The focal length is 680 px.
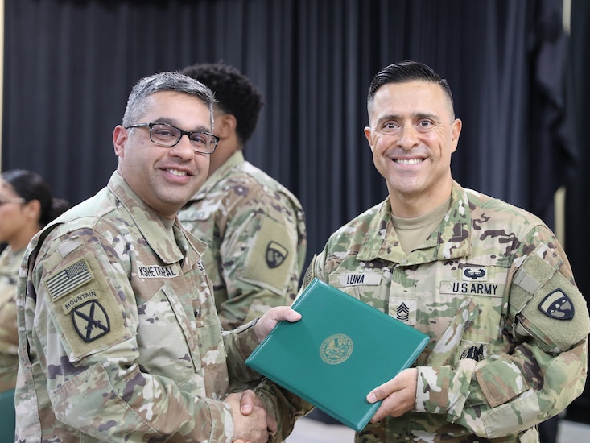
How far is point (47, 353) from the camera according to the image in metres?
1.37

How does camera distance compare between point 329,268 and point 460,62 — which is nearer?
point 329,268

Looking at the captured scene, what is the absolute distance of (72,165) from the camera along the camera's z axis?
5666mm

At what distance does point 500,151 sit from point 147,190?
286 cm

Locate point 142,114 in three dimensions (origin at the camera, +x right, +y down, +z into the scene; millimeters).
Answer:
(-356, -248, 1582)

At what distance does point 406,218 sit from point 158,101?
702 millimetres

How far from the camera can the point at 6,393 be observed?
5.82 feet

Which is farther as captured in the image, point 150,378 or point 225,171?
point 225,171

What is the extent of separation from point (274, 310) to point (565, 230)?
309 cm

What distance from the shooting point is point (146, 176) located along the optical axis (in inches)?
62.3

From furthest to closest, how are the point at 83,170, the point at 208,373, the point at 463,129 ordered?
the point at 83,170
the point at 463,129
the point at 208,373

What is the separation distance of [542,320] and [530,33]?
277 centimetres

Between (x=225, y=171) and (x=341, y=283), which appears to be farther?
(x=225, y=171)

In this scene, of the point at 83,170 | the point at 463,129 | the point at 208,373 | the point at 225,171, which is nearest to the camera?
the point at 208,373

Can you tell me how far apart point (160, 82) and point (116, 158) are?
14.2 feet

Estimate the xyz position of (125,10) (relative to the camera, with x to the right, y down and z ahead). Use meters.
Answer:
(-1.41, -1.75, 5.66)

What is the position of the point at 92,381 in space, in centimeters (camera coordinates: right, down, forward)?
(-40, 31, 133)

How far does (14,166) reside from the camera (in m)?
5.48

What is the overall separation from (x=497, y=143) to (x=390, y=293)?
2.59 meters

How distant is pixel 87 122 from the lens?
561 centimetres

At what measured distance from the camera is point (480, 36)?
4.13 metres

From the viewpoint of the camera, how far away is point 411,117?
171cm

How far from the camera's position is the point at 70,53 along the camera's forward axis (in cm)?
560
